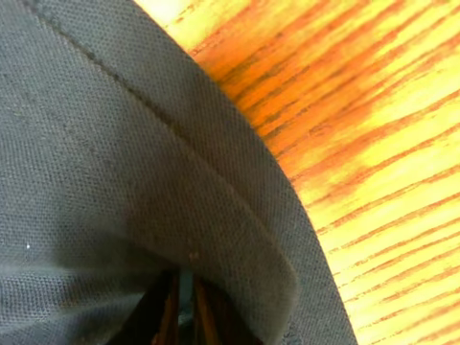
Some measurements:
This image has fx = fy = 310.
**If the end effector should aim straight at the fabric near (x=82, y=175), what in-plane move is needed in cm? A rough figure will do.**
left: 3, then up: 3

